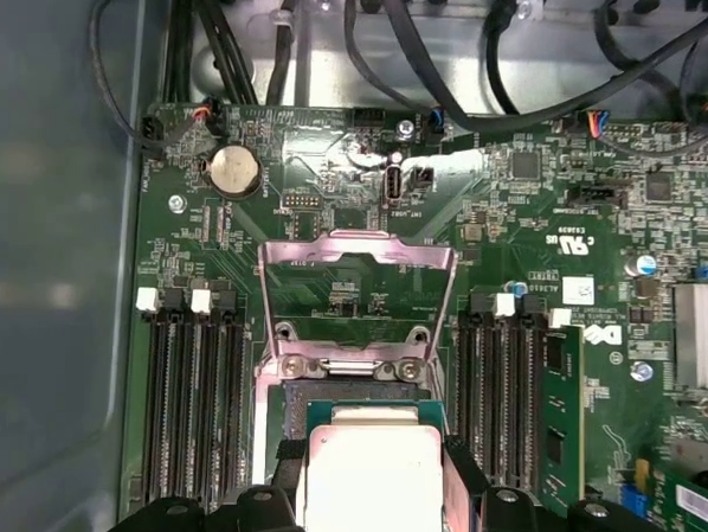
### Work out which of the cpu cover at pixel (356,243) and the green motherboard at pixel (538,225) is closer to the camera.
The cpu cover, I think.

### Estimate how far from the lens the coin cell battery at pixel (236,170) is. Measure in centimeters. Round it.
Roughly 19 cm.

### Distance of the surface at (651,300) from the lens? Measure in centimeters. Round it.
The camera is 20 cm from the surface at (651,300).

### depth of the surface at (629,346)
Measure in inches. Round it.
About 8 in.

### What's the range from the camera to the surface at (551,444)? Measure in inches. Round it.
Approximately 7 in.

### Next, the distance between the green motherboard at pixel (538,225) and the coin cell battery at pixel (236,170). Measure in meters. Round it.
~0.13 m

